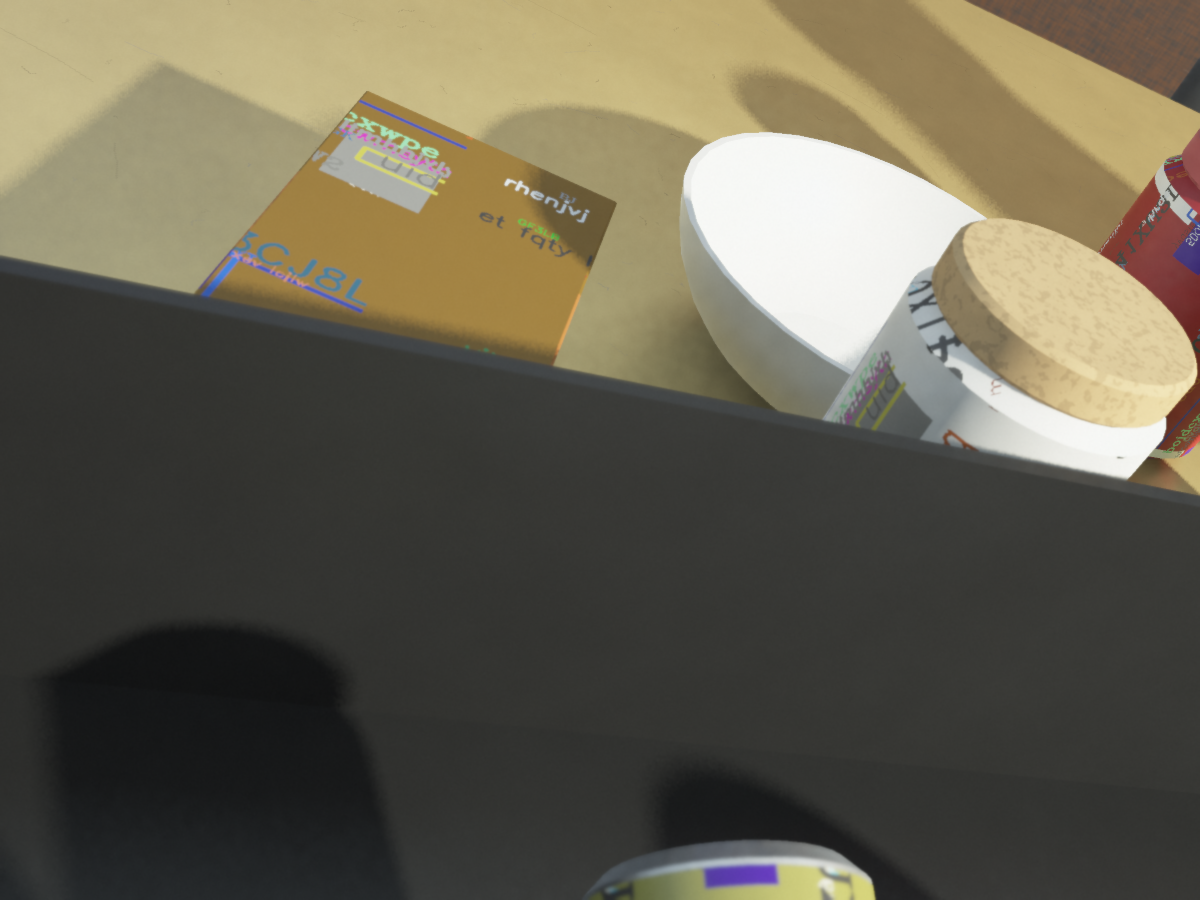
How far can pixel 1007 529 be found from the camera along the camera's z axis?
32.4cm

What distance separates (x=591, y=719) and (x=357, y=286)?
135mm

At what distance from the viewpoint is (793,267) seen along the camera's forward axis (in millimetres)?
572

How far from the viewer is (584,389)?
0.273 metres

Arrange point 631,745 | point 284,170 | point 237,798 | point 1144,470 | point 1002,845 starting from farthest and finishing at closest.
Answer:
point 1144,470
point 284,170
point 1002,845
point 631,745
point 237,798

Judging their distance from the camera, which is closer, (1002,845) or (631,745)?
(631,745)

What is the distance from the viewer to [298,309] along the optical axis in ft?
1.158

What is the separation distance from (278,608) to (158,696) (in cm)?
4.2

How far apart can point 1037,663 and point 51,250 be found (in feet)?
1.070

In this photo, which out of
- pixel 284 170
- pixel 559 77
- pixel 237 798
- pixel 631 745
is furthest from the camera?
pixel 559 77

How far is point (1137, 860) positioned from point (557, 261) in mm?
254

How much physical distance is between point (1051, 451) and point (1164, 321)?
0.059 m

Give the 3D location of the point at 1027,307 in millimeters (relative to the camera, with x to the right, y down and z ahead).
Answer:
(109, -36, 337)

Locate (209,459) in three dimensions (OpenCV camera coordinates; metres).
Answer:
(-0.080, 0.002, 0.271)

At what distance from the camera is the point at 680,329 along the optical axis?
52.7 centimetres

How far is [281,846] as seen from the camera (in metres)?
0.303

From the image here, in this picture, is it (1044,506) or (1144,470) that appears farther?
(1144,470)

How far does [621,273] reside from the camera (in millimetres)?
541

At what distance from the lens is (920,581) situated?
1.095 ft

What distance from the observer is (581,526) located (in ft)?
0.989

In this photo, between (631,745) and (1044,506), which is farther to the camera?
(631,745)

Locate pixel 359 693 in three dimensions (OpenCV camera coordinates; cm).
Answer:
(-6.0, 6.1, 33.3)

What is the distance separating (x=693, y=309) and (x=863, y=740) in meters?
0.216
